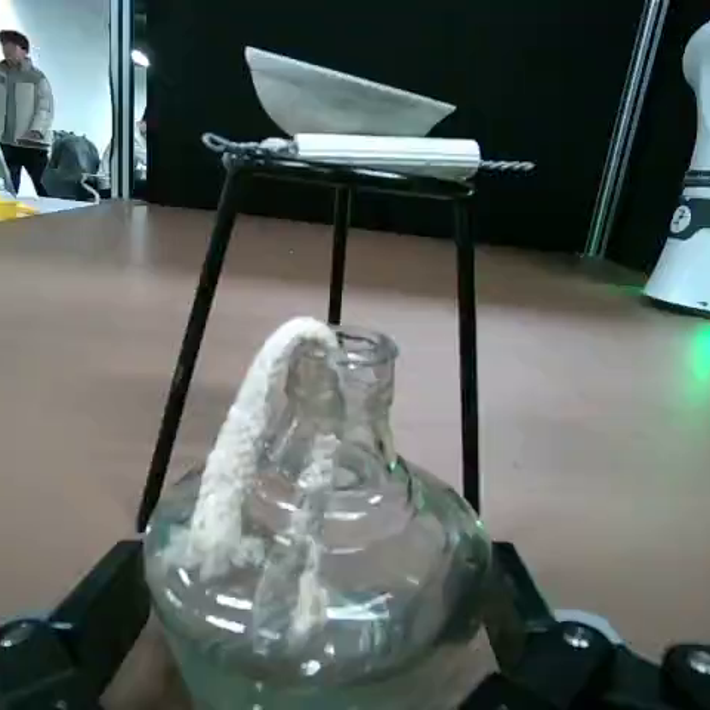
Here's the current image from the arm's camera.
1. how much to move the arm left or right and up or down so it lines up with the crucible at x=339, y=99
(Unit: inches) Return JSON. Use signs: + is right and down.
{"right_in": 0.2, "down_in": -4.9}
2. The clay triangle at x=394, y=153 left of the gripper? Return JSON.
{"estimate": false}
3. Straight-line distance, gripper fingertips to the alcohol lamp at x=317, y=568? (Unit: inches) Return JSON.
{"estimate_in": 1.7}
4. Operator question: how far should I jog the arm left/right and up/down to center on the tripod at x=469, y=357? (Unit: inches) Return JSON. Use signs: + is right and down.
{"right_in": 1.8, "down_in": -1.9}
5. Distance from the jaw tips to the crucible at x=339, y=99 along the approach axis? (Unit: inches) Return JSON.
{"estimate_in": 0.9}
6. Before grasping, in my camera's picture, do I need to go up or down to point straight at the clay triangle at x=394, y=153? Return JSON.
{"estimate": "up"}
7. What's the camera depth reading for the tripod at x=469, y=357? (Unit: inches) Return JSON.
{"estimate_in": 7.4}
